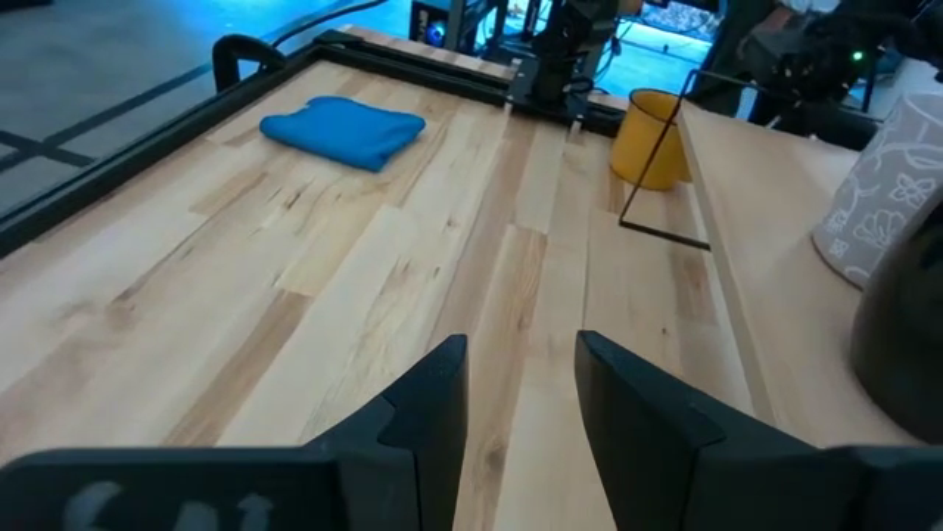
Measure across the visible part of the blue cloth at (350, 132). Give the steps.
Real span ≈ 15.5 cm
Endpoints: (278, 115), (405, 146)
Span in pixels = sqrt((405 - 278)^2 + (146 - 115)^2) = 131 px
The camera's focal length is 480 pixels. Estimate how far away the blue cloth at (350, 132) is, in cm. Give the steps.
Distance = focal length * real span / span in pixels = 480 * 15.5 / 131 = 56.8 cm
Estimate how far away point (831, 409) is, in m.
0.206
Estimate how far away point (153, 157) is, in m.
0.475
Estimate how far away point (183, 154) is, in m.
0.497
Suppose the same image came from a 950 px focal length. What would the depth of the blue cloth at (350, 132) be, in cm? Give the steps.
Distance = focal length * real span / span in pixels = 950 * 15.5 / 131 = 112.4 cm
